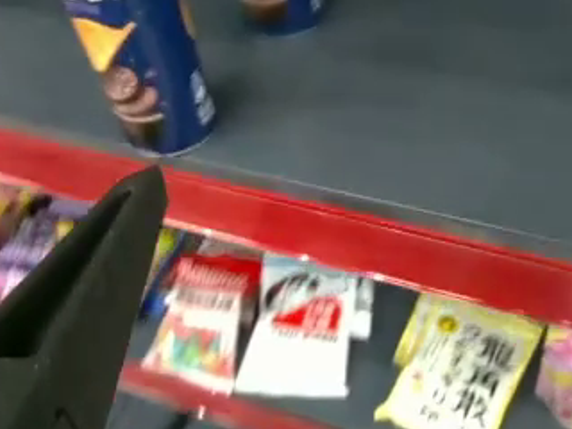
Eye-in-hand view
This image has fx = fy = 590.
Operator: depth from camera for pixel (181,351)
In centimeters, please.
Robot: 77.7 cm
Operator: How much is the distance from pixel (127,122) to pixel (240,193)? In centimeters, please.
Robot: 8.0 cm
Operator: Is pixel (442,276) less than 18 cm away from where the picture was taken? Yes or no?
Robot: no
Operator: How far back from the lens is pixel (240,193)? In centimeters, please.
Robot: 37.0 cm
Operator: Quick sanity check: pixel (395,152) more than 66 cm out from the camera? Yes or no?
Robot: no
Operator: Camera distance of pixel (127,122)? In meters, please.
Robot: 0.368 m
